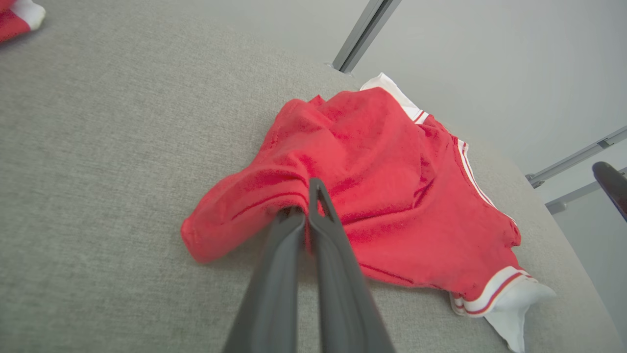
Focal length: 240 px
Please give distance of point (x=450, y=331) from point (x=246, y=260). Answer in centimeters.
18.1
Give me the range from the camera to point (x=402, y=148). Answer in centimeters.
19.6
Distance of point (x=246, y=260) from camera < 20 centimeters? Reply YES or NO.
YES
